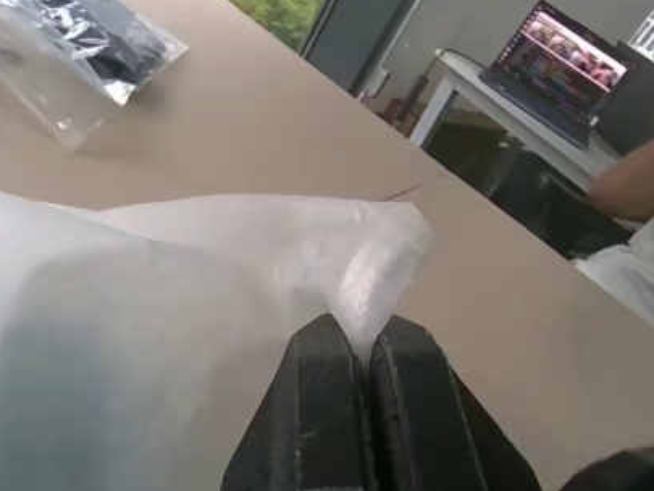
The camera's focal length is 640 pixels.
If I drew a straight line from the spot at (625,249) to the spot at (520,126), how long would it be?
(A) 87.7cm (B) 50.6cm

B

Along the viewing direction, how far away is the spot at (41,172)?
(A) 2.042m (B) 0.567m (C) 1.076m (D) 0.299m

D

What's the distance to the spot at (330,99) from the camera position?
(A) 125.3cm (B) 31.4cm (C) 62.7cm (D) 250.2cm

C

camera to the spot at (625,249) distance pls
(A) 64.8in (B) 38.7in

B

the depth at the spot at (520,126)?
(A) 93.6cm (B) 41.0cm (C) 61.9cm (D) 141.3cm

D

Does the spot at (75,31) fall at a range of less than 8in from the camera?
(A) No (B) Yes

A

